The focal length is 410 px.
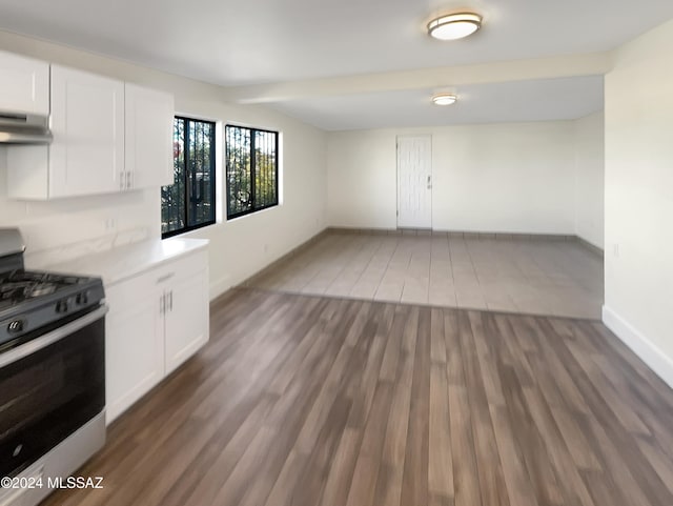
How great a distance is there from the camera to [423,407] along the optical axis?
2.61 meters

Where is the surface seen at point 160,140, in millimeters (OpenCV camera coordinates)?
(-1403, -896, 3238)

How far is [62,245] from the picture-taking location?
9.07 ft

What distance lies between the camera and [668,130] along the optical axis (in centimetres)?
288

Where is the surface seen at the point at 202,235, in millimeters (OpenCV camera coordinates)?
(-1476, -197, 4477)

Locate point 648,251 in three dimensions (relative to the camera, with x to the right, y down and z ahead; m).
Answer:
(2.44, -0.01, 3.18)

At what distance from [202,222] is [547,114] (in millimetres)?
6110

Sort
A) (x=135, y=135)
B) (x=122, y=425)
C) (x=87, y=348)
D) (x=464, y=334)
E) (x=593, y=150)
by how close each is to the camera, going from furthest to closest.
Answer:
1. (x=593, y=150)
2. (x=464, y=334)
3. (x=135, y=135)
4. (x=122, y=425)
5. (x=87, y=348)

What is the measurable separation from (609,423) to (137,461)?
8.78 feet

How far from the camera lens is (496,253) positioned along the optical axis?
7.36m

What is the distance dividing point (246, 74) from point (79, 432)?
342 cm

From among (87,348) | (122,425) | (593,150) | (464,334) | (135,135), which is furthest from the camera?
(593,150)

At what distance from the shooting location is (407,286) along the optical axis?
5.32 m

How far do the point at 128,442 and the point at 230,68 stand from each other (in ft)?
10.6

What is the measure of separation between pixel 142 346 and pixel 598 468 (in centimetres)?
264

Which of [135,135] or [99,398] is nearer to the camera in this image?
[99,398]

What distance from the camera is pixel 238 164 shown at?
5406mm

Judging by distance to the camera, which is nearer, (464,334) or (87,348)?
(87,348)

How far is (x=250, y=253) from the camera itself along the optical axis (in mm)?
5621

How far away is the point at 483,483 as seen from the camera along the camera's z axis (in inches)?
77.2

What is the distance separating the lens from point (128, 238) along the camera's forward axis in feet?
11.0

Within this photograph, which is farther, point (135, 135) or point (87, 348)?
point (135, 135)

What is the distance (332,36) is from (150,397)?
2.84 metres
